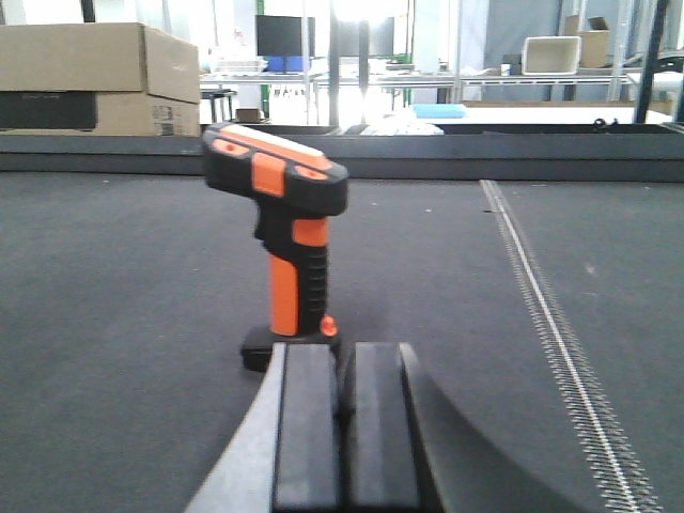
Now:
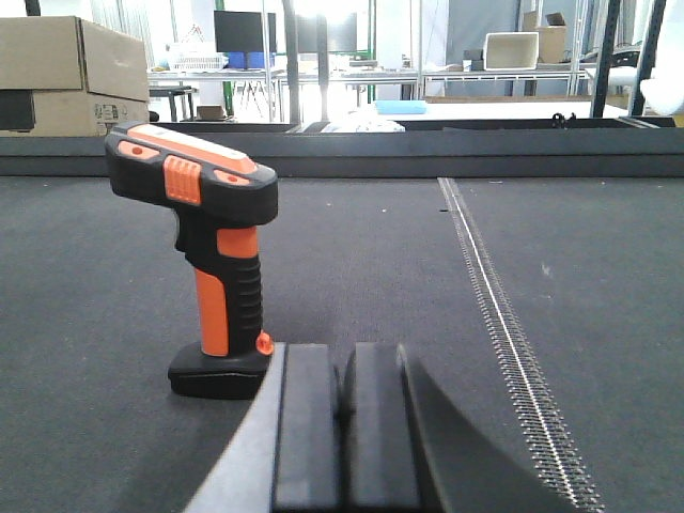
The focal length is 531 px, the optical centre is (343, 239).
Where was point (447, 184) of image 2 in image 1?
[489, 186]
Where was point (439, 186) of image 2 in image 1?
[482, 188]
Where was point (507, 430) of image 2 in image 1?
[555, 411]
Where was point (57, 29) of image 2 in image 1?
[122, 35]
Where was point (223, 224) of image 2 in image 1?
[300, 215]
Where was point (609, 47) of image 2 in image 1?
[654, 52]
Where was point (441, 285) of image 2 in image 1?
[488, 281]
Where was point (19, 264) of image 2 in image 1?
[92, 252]
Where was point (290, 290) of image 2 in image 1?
[342, 281]
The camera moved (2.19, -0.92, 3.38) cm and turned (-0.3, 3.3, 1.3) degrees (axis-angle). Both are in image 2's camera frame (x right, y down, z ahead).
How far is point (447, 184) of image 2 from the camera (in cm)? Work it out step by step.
Match in image 1: (489, 186)
Lens distortion: small
Without the rotation = (489, 186) rotated by (0.3, -3.3, -1.3) degrees = (455, 181)
Shift in x = 455 - 447 = 8 px, too small to triangulate
Depth by eye ≈ 92.3 cm
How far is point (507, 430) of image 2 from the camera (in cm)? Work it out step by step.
Match in image 1: (555, 411)
Lens distortion: small
Without the rotation = (555, 411) rotated by (0.3, -3.3, -1.3) degrees = (524, 400)
Shift in y = 400 - 430 = -30 px
Pixels from centre = 400 - 239 = 161 px
Depth = (focal length × move down - pixels from centre × move ahead) / shift = (531 × (-0.92) - 161 × 3.38) / (-30) = (-488.52 - 544.18) / (-30) = -1032.7 / (-30) = 34.4 cm
